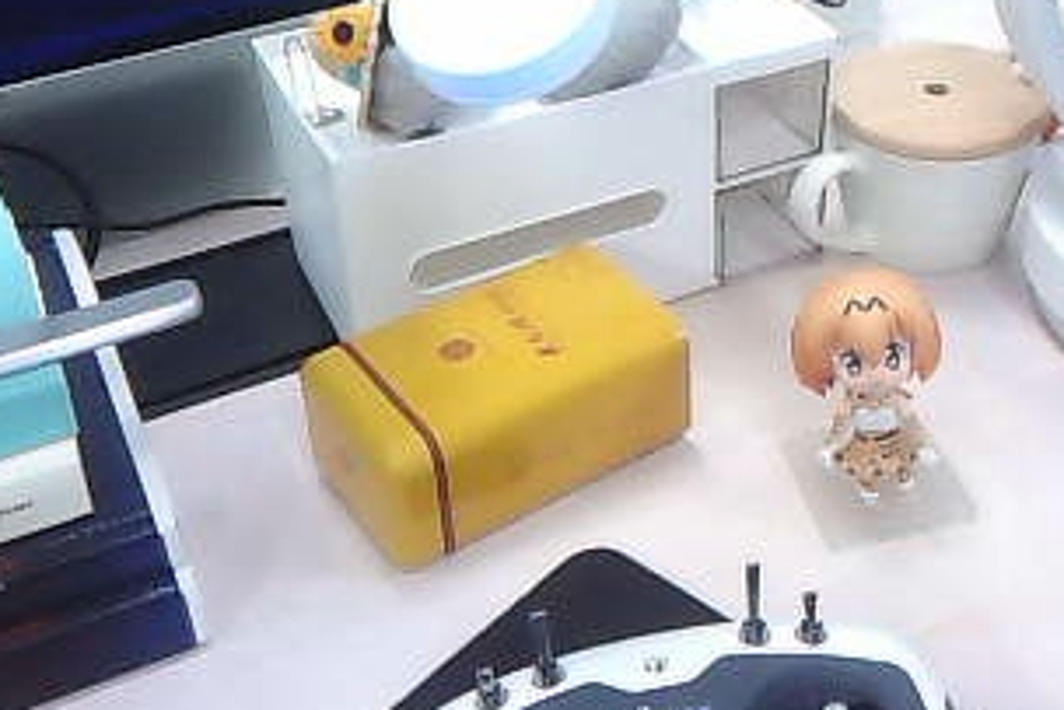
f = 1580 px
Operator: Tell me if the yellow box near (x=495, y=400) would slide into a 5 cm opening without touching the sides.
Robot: No.
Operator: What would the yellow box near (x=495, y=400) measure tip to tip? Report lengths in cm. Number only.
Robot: 15.0
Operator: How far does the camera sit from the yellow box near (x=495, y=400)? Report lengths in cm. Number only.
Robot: 59.9
